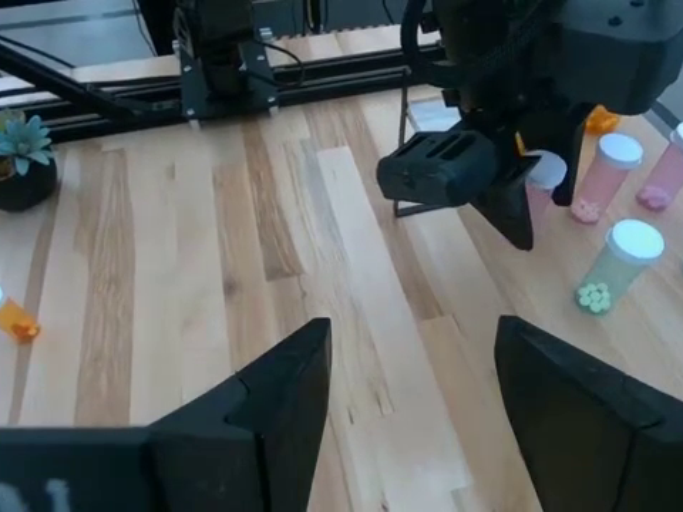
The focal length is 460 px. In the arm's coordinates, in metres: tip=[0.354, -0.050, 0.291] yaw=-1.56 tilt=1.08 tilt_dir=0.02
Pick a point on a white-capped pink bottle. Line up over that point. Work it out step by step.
White-capped pink bottle: pixel (619, 151)
Spot straight below the gripper: below the image
Offset right in the image ~ 0.139 m
Offset up in the image ~ 0.178 m
Image right, in the arm's axes = (cos(yaw), sin(yaw)) = (cos(-1.56), sin(-1.56)) = (0.011, -1.000)
Image up, in the arm's axes = (-sin(yaw), cos(yaw)) = (1.000, 0.011)
Move = offset right * image right + offset up * image up = 0.139 * (0.011, -1.000) + 0.178 * (1.000, 0.011) = (0.180, -0.137) m
Goal = tip + move = (0.354, -0.050) + (0.180, -0.137) = (0.534, -0.187) m
Length of the move = sqrt(0.180**2 + (-0.137)**2) = 0.226 m
Lined up to begin with (within 0.02 m)? 0.226 >= 0.02, so no
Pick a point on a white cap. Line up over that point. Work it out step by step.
White cap: pixel (636, 242)
Spot straight below the gripper: below the image
Offset right in the image ~ 0.125 m
Offset up in the image ~ 0.107 m
Image right, in the arm's axes = (cos(yaw), sin(yaw)) = (cos(-1.56), sin(-1.56)) = (0.011, -1.000)
Image up, in the arm's axes = (-sin(yaw), cos(yaw)) = (1.000, 0.011)
Move = offset right * image right + offset up * image up = 0.125 * (0.011, -1.000) + 0.107 * (1.000, 0.011) = (0.108, -0.124) m
Goal = tip + move = (0.354, -0.050) + (0.108, -0.124) = (0.462, -0.174) m
Length of the move = sqrt(0.108**2 + (-0.124)**2) = 0.164 m
Lined up to begin with (within 0.02 m)? 0.164 >= 0.02, so no
